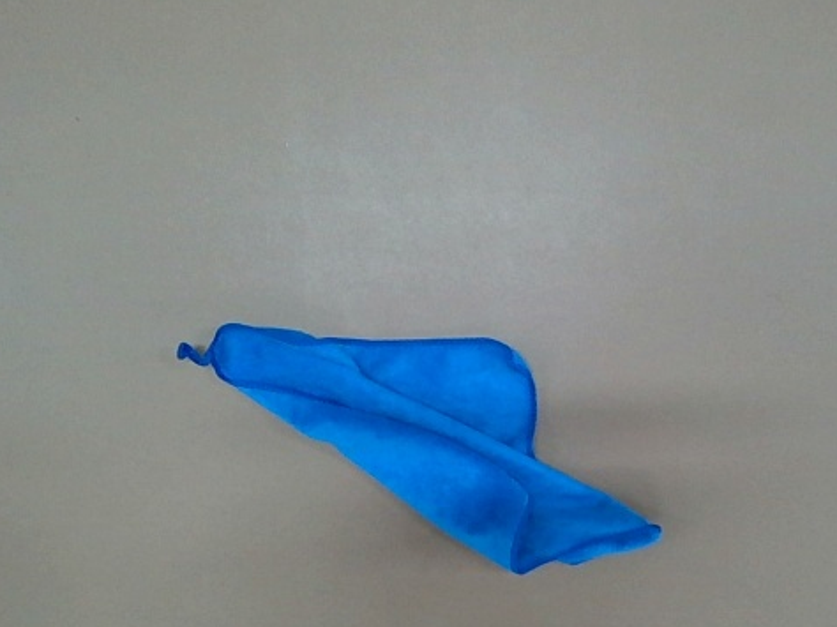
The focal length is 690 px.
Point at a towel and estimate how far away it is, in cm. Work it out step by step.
Position in the image: (433, 415)
Opposite edges: (389, 486), (487, 337)
Apparent size = √((487 − 389)² + (486 − 337)²) = 178 px
True size ≈ 14.2 cm
Depth = focal length × true size ÷ apparent size = 690 × 14.2 ÷ 178 = 55.0 cm
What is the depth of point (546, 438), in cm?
55.1
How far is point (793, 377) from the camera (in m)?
0.544
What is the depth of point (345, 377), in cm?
53.2
